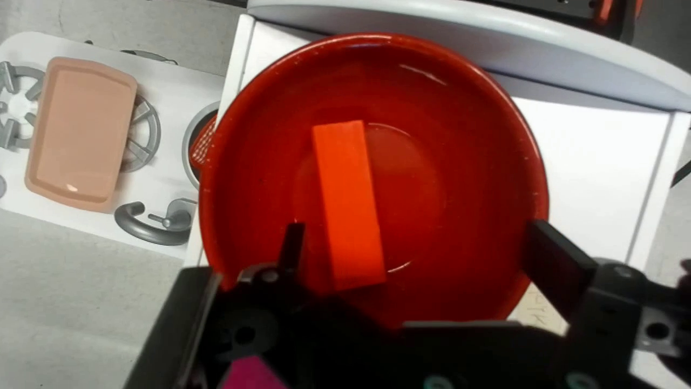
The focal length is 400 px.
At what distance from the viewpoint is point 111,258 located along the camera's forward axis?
3.735 ft

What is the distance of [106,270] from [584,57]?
128.0cm

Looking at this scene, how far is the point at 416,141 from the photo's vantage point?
0.226 m

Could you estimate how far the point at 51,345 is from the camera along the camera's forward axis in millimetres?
1173

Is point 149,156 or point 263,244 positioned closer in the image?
point 263,244

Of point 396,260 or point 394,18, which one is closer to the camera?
point 394,18

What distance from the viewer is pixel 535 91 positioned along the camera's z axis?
8.84 inches

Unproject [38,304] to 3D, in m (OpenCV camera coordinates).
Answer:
(-0.901, 0.327, 1.169)

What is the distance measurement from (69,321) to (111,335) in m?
0.134

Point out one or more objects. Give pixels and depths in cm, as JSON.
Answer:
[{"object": "orange block", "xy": [350, 206], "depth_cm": 21.5}, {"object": "red bowl", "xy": [464, 161], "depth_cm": 20.5}]

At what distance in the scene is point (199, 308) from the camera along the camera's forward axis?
0.325ft

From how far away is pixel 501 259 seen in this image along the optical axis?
0.608 ft

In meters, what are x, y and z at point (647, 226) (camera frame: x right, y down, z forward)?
(0.165, 0.018, 0.217)

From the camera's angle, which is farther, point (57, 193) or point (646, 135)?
point (57, 193)

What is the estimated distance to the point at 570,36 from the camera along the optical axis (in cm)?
17.4

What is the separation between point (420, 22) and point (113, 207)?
626mm

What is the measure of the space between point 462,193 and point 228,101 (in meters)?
0.146

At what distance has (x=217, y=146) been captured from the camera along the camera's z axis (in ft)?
0.614
